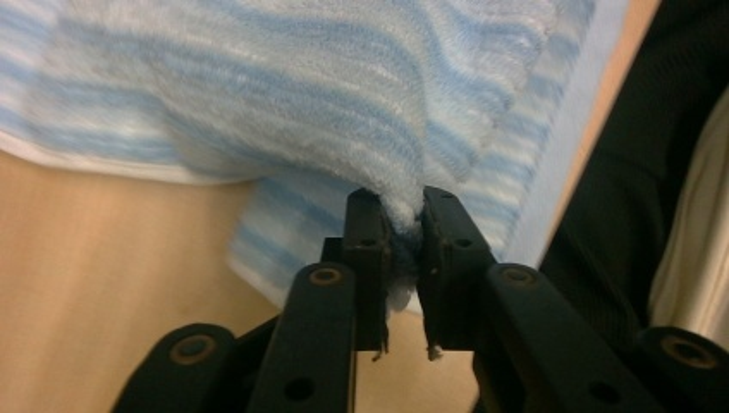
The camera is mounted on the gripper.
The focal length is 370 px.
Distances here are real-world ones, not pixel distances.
The straight-line distance between pixel (35, 203) and pixel (19, 221) is 1 cm.
The range from the camera to pixel (35, 203) is 16 cm.
In this photo, of pixel (630, 229) and pixel (19, 221), the one closer to the camera is pixel (19, 221).
The distance between the camera and pixel (42, 21) comes out to 15 cm.
From the viewpoint of this photo, pixel (721, 219) is 16 cm away.
Pixel (401, 167) appears at a camera distance of 10 cm.
Along the camera's viewing axis, pixel (683, 57) is 19 cm out.
